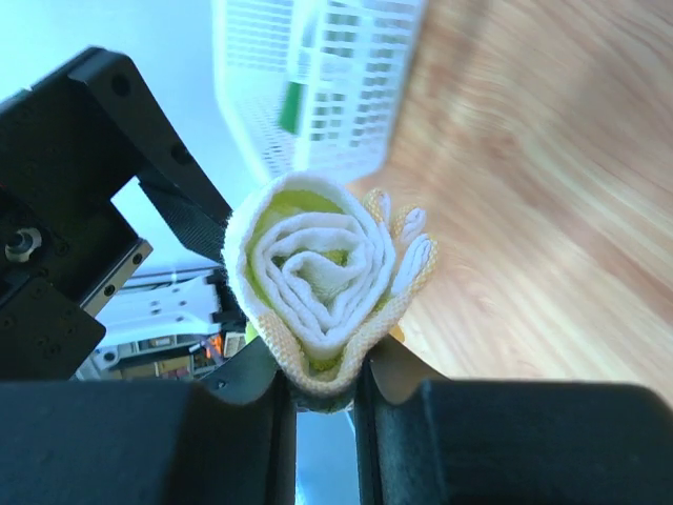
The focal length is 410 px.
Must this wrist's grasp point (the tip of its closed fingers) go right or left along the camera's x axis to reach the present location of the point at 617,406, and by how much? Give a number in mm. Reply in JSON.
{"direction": "right", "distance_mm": 24}

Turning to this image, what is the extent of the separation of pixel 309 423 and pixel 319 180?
655 millimetres

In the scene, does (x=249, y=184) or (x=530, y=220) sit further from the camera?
(x=249, y=184)

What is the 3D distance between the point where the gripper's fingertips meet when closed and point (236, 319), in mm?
352

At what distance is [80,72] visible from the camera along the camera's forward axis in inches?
5.48

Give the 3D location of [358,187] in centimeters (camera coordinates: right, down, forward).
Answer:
(2.9, -6.9, 45.1)

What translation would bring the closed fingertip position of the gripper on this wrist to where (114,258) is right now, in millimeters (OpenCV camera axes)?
(-103, -17, 44)

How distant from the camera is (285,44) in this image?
1.859 feet

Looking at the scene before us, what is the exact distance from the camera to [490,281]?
0.937 ft

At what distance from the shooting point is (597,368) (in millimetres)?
220

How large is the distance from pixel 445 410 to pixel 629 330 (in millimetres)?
219

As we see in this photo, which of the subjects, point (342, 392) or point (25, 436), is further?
point (342, 392)

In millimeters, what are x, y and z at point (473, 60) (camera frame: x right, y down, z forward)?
(97, -130, 277)

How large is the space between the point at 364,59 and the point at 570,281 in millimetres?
207

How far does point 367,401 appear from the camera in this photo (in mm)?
80

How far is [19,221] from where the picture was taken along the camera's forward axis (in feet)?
0.491

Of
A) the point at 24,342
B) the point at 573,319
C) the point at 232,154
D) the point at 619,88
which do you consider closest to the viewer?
the point at 24,342

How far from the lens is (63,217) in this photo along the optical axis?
0.156 m

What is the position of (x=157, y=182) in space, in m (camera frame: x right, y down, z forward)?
(-0.072, -0.028, 0.167)

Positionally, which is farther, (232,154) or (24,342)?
(232,154)

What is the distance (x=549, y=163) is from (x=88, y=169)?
0.770 ft

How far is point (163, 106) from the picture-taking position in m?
0.630

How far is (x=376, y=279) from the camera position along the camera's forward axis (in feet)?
0.362

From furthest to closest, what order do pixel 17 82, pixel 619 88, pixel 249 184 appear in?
pixel 249 184, pixel 17 82, pixel 619 88

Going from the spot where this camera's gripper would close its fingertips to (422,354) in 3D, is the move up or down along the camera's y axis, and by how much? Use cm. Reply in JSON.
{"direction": "down", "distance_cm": 7.4}

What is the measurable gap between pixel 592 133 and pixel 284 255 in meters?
0.190

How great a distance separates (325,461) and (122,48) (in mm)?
674
